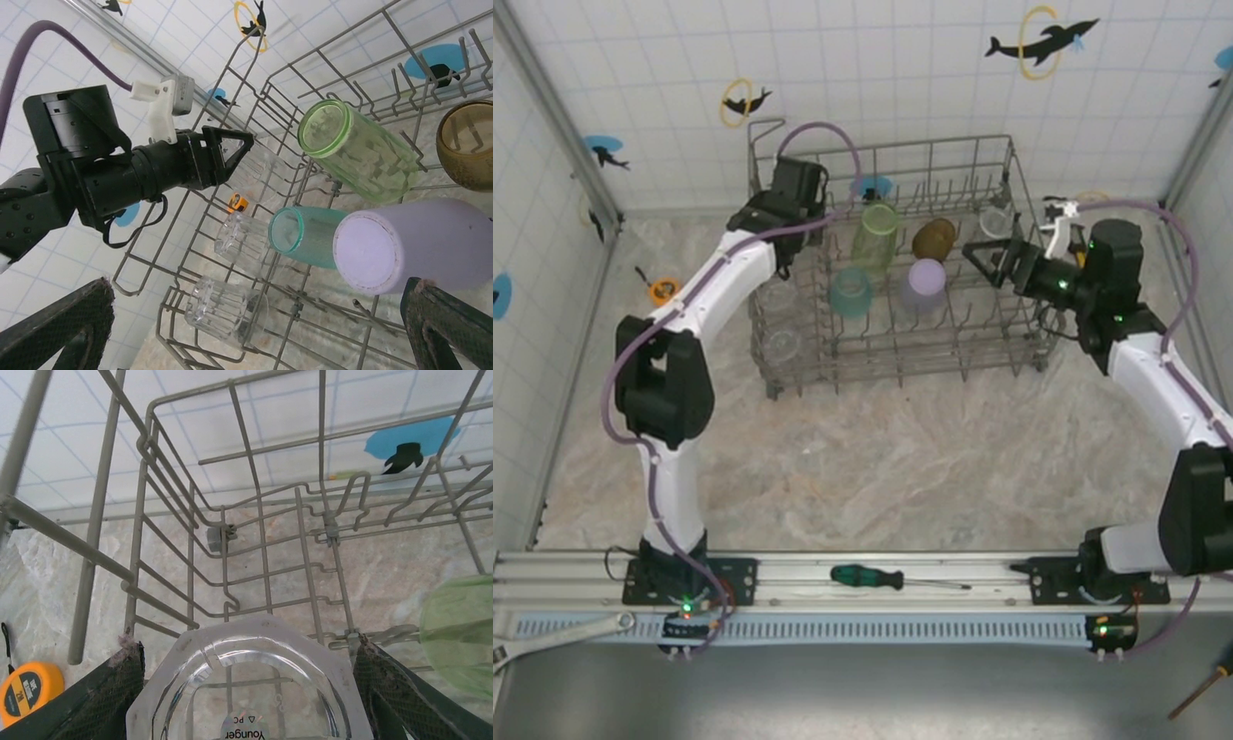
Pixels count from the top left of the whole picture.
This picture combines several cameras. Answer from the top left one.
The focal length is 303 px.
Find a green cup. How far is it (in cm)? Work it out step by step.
Location: (358, 150)
Endpoints: (339, 180), (376, 123)
Span in the image = sqrt((376 - 339)^2 + (180 - 123)^2) = 68 px
True span ≈ 6.9 cm
Distance from the camera = focal length * true span / span in the image = 303 * 6.9 / 68 = 30.7 cm
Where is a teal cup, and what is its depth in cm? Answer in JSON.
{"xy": [308, 235], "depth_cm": 32.6}
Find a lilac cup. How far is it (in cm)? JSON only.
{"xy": [416, 247], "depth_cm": 20.6}
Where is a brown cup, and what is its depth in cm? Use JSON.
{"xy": [470, 142], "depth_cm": 23.6}
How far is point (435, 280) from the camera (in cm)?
22.4
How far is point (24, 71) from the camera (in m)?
0.657
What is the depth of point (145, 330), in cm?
80.2
